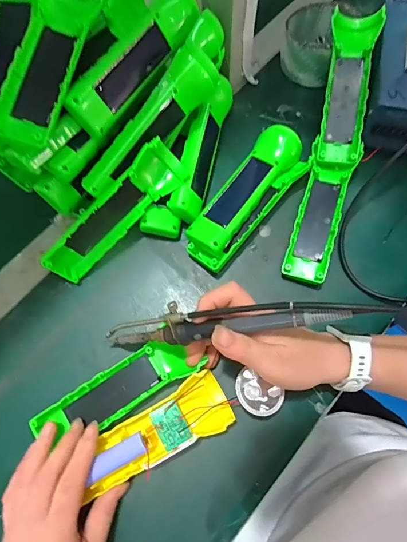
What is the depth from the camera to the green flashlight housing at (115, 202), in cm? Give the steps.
Edge pixels: (53, 273), (173, 153)
Physical size across the line of sight ≈ 16.6 cm
Size in the image = sqrt((173 - 53)^2 + (273 - 153)^2) = 170 px
Focal length ≈ 350 px
Depth = focal length * physical size / size in the image = 350 * 16.6 / 170 = 34.2 cm
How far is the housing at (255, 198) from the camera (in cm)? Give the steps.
Edge pixels: (298, 136), (192, 258)
Physical size across the line of sight ≈ 17.3 cm
Size in the image = sqrt((298 - 192)^2 + (258 - 136)^2) = 162 px
Depth = focal length * physical size / size in the image = 350 * 17.3 / 162 = 37.4 cm
